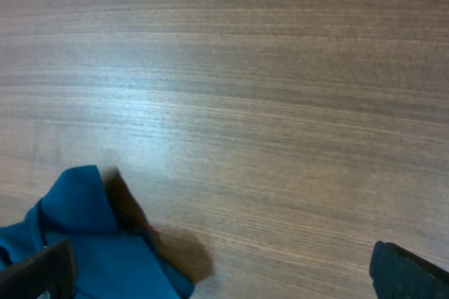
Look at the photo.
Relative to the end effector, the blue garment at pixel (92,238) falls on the left.
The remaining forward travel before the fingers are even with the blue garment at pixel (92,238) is 17.1 centimeters.
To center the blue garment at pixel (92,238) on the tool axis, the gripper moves 14.2 centimeters to the left and 14.8 centimeters down.
